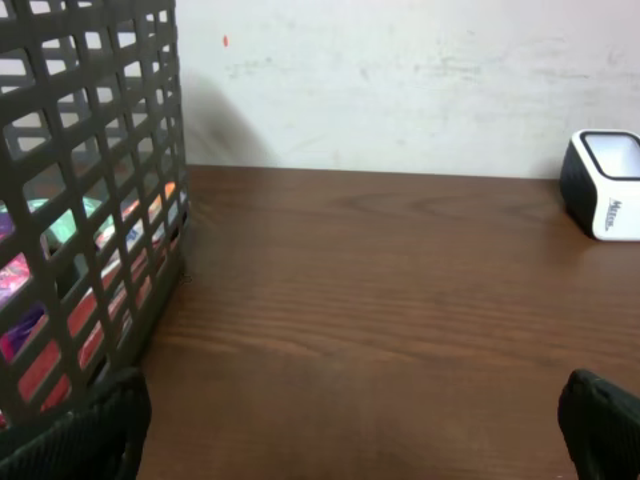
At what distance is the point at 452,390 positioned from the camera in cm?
29.4

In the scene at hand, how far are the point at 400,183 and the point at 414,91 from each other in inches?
4.70

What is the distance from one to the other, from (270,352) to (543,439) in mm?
194

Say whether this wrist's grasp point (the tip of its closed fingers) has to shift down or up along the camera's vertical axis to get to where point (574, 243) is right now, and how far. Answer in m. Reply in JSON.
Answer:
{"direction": "up", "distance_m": 0.030}

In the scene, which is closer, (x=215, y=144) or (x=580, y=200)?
(x=580, y=200)

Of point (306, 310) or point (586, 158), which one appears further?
point (586, 158)

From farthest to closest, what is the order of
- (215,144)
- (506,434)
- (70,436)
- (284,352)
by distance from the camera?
1. (215,144)
2. (284,352)
3. (506,434)
4. (70,436)

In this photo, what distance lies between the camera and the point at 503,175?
1.950 ft

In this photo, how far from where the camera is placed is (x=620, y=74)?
508mm

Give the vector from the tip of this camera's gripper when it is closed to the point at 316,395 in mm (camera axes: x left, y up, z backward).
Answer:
(8, -72, -200)

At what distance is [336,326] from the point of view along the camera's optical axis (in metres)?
0.35

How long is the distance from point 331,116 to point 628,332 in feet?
1.38

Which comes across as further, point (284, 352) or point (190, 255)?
point (190, 255)

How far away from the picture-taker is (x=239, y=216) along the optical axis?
0.50 metres

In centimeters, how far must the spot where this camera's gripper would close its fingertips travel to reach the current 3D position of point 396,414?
20.6

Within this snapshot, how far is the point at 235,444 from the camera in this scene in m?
0.27

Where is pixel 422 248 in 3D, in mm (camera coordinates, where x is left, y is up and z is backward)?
(-106, -9, -440)

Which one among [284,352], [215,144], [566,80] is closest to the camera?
[284,352]

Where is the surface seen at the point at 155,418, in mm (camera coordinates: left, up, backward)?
(105, -114, -285)

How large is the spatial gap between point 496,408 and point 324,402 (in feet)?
0.38

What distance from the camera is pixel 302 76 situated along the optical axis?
0.56 m

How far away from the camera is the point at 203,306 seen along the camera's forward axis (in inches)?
14.77

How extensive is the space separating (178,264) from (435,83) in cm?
38.1

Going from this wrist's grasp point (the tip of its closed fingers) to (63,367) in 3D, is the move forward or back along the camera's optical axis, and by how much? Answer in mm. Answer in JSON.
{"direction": "forward", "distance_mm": 114}

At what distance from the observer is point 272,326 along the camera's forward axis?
35.2 centimetres

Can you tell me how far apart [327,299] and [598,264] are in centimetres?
27.4

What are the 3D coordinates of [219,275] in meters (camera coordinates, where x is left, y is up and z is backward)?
(0.093, -0.033, -0.411)
